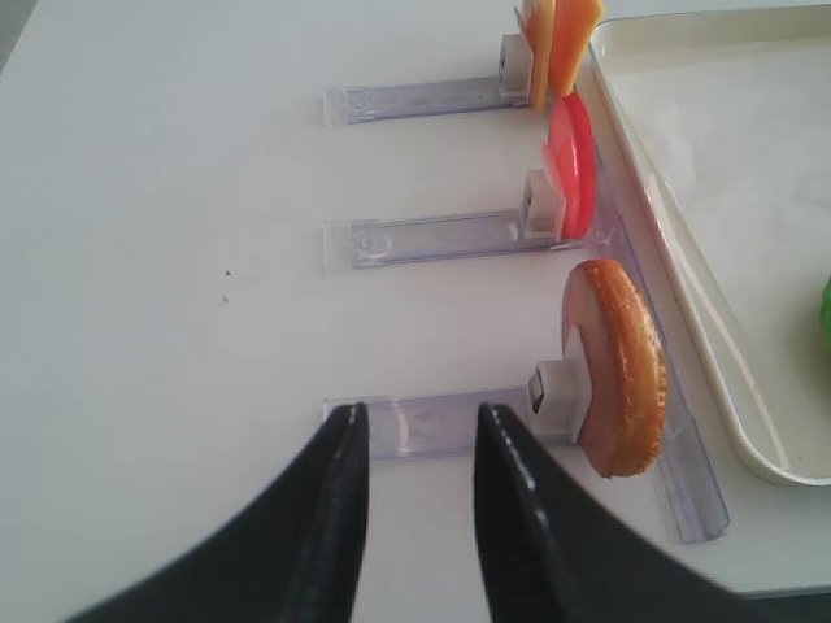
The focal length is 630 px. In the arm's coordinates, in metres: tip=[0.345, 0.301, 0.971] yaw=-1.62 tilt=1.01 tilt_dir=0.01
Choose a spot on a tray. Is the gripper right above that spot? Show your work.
Tray: pixel (717, 97)
Going straight down, the gripper lands at: (460, 612)
Gap right in the picture: about 0.205 m
Gap up in the picture: about 0.333 m
Picture right, in the arm's axes = (cos(yaw), sin(yaw)) = (cos(-1.62), sin(-1.62)) = (-0.049, -0.999)
Picture up, in the arm's axes = (-sin(yaw), cos(yaw)) = (0.999, -0.049)
Move = gap right * picture right + gap up * picture up = 0.205 * (-0.049, -0.999) + 0.333 * (0.999, -0.049) = (0.323, -0.221) m
New position = tip + move = (0.345, 0.301) + (0.323, -0.221) = (0.668, 0.080) m
Distance to move = sqrt(0.323^2 + (-0.221)^2) = 0.391 m
Lined up (within 0.02 m)? 0.391 >= 0.02, so no
